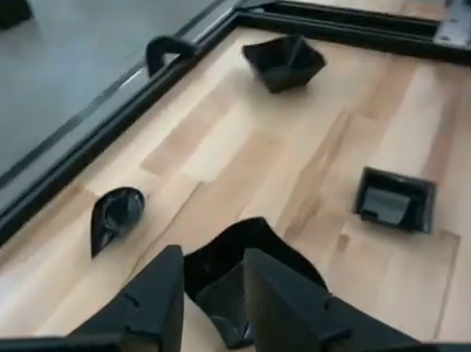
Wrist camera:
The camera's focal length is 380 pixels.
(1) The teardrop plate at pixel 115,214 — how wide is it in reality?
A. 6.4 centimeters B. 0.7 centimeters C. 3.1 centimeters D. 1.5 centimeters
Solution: A. 6.4 centimeters
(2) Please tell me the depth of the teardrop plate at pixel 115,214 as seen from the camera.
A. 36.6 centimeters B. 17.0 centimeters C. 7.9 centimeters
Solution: A. 36.6 centimeters
